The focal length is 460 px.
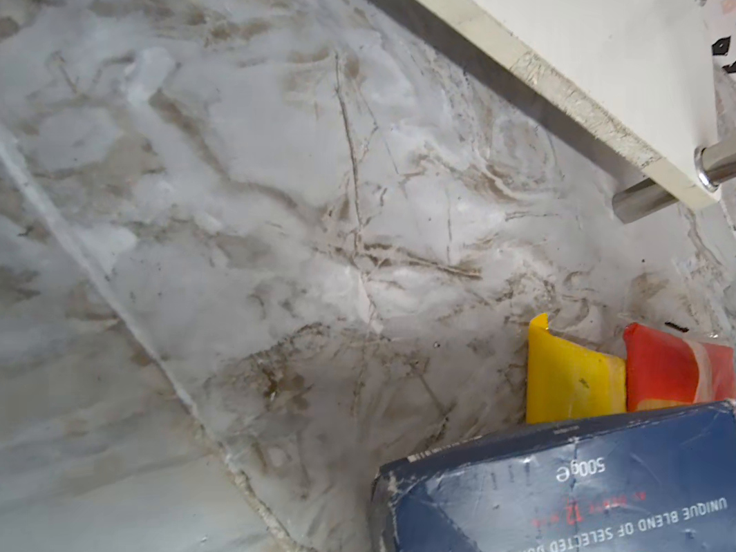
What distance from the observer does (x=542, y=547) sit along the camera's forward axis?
0.143 m

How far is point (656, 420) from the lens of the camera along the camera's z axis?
0.156 meters

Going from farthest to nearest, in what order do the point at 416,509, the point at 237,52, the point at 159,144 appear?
the point at 237,52
the point at 159,144
the point at 416,509

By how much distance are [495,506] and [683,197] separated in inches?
10.71

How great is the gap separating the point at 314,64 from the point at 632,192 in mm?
252

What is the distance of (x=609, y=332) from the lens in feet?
1.056

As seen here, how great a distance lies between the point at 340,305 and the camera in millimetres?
230

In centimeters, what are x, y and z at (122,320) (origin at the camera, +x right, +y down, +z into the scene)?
(-9.2, 1.7, 18.7)

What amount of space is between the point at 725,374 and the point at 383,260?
0.784ft

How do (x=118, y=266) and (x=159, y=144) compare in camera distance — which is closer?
(x=118, y=266)

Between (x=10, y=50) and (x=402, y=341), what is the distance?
0.617ft

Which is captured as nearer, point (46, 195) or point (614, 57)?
point (46, 195)

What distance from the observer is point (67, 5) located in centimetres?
21.4

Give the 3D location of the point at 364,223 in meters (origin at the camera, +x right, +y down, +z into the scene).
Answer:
(0.000, -0.023, 0.250)

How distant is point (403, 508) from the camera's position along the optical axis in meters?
0.141

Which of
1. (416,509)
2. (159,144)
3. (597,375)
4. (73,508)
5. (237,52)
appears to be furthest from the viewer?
(597,375)

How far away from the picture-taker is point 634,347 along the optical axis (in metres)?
0.277

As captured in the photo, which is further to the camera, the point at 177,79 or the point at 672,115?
the point at 672,115

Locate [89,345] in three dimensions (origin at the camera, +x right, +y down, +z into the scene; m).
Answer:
(-0.100, 0.025, 0.180)

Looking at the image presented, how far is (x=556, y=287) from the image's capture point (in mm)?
308

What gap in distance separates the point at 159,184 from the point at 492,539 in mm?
183

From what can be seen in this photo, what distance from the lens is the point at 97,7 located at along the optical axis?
219 millimetres

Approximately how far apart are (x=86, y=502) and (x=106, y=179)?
0.113 m
